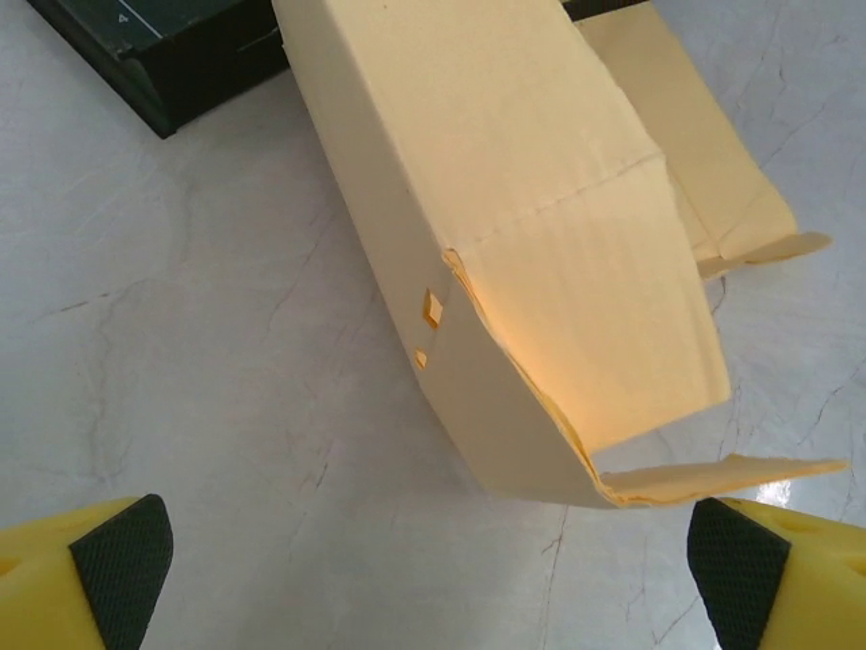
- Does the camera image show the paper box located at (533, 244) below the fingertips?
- No.
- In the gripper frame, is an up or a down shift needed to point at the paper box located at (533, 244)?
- Shift up.
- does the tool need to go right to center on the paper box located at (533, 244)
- yes
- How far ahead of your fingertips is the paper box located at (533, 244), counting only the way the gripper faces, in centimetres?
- 1.4 centimetres more.
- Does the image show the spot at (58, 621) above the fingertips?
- No.
